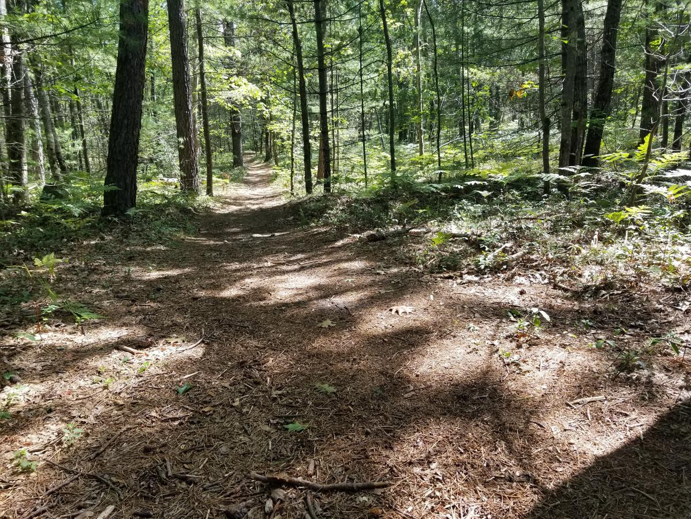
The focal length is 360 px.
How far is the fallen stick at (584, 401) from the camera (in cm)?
252.1
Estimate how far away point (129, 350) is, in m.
3.342
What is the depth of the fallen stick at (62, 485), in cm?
196.5
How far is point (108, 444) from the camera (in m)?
2.274
